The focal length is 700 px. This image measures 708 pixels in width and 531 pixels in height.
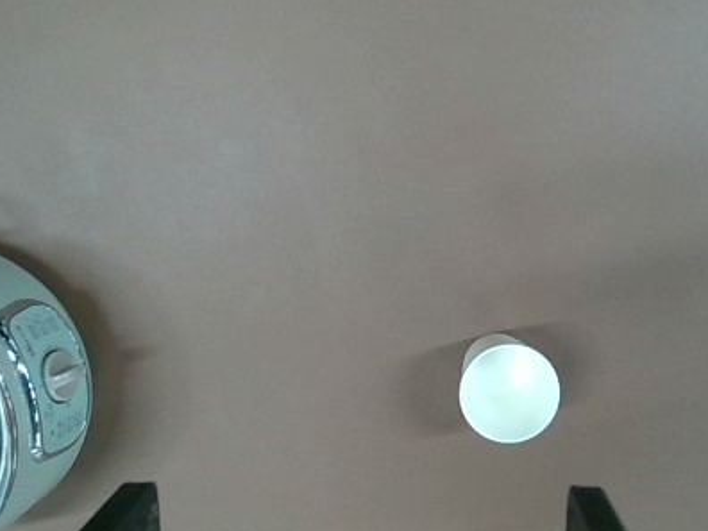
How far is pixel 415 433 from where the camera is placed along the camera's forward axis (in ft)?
2.021

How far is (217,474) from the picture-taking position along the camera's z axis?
63.5cm

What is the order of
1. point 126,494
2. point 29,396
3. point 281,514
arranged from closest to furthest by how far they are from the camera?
point 126,494, point 29,396, point 281,514

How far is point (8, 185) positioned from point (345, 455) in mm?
375

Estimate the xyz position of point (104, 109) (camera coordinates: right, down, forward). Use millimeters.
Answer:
(-209, -131, 598)

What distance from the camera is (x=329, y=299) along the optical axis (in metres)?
0.605

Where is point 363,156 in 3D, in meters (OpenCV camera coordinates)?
(0.009, -0.092, 0.586)

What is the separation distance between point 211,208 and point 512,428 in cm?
30.8

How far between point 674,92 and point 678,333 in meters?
0.207

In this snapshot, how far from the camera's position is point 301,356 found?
2.015ft

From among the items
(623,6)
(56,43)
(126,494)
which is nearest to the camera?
(126,494)

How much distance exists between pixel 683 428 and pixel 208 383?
1.393ft

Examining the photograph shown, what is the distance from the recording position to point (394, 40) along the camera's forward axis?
0.571 meters

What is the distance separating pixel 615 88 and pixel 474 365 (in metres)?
0.261

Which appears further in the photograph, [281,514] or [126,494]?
[281,514]

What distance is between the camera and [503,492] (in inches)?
24.30

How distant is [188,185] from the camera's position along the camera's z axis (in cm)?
60.1

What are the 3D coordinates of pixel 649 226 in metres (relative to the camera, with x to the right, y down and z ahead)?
(0.253, -0.034, 0.574)

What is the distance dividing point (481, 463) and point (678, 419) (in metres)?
0.180

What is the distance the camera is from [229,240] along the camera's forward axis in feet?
1.984

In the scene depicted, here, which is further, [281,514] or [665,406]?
[281,514]

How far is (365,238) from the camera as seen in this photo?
595mm

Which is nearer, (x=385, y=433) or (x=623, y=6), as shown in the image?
(x=623, y=6)
